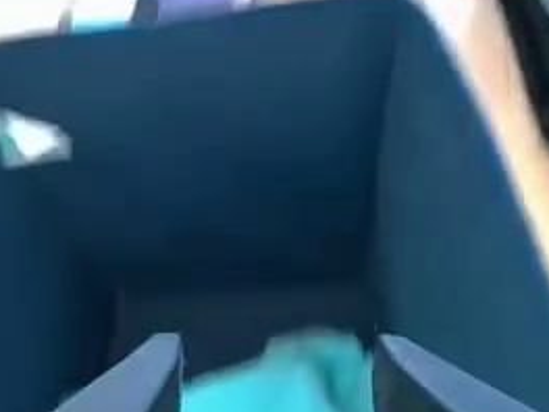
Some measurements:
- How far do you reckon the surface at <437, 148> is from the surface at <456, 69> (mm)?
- 43 millimeters.
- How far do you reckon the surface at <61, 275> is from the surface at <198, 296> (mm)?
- 110 millimeters.
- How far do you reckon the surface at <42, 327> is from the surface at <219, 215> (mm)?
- 131 millimeters.
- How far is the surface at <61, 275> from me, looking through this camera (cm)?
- 42.4 centimeters.
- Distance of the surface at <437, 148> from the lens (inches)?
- 12.7 inches.
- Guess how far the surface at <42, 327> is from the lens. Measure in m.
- 0.398 meters.
